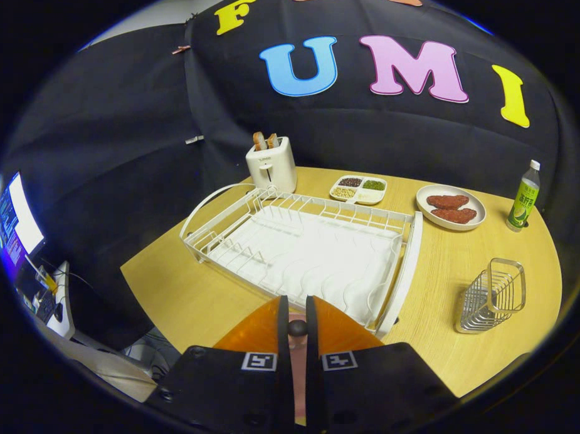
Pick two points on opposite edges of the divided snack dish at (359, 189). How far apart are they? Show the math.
True size ≈ 15.1 cm
Endpoints: (332, 186), (385, 193)
Size in pixels = √((385 - 332)² + (193 - 186)²) = 53 px
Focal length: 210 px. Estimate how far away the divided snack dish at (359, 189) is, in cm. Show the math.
Distance from the camera = focal length × true size / size in pixels = 210 × 15.1 / 53 = 59.8 cm
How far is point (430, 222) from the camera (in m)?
0.402
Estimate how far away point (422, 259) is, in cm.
32.0
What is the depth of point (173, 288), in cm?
33.9
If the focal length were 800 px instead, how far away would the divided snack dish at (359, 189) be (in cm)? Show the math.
Distance from the camera = focal length × true size / size in pixels = 800 × 15.1 / 53 = 227.9 cm
